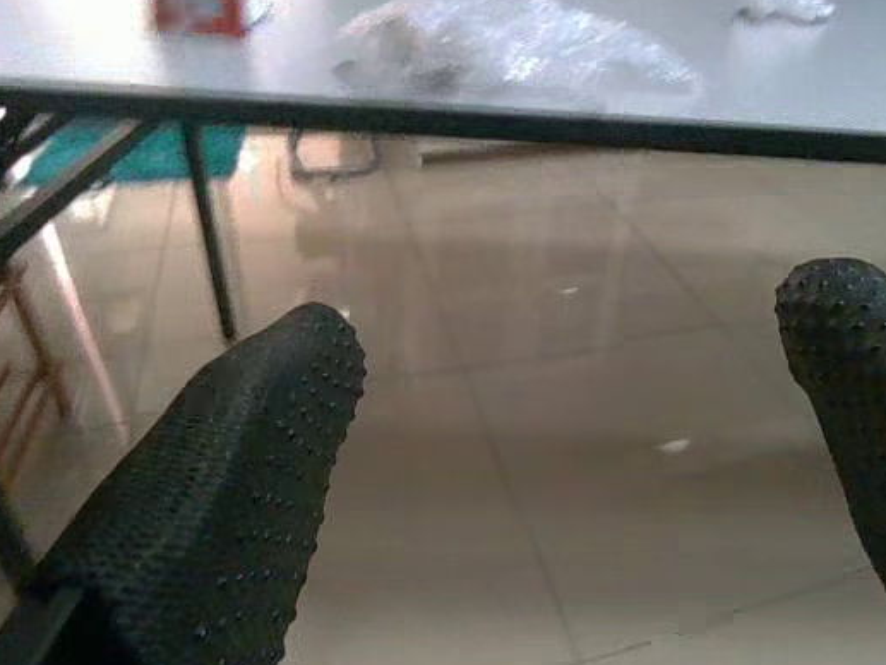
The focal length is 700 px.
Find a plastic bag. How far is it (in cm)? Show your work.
Location: (482, 38)
Edges: (341, 31), (680, 55)
Apparent size = √((680 − 341)² + (55 − 31)²) = 340 px
Physical size ≈ 20.8 cm
Depth = focal length × physical size / apparent size = 700 × 20.8 / 340 = 42.8 cm
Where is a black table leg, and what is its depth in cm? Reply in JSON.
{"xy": [203, 209], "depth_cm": 102.7}
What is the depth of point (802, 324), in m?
0.092
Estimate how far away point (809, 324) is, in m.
0.091
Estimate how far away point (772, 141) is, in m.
0.397
